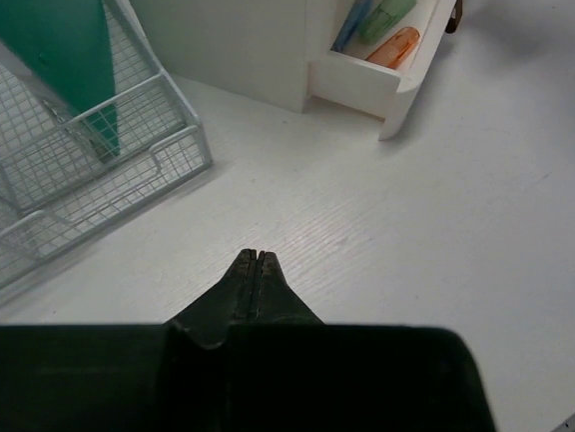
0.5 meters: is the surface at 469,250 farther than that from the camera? No
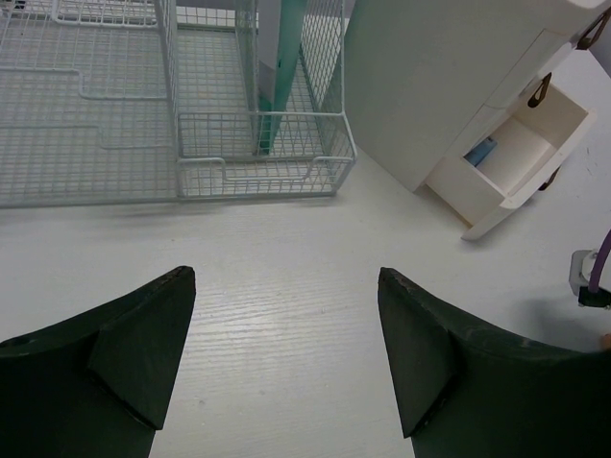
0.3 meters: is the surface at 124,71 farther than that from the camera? Yes
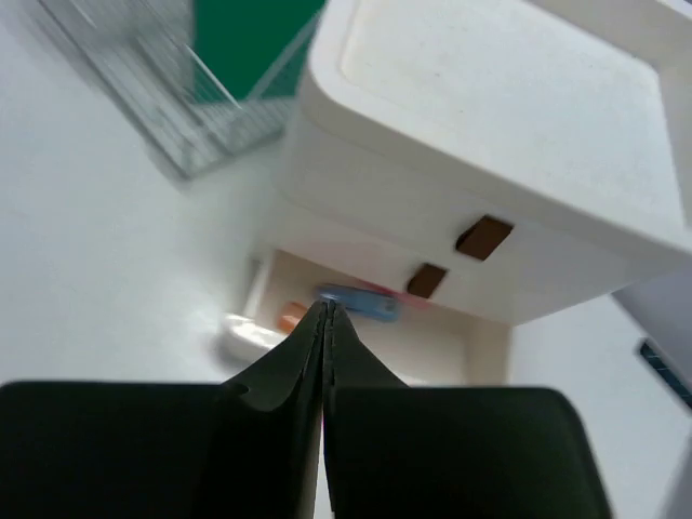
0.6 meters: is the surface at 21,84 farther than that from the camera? No
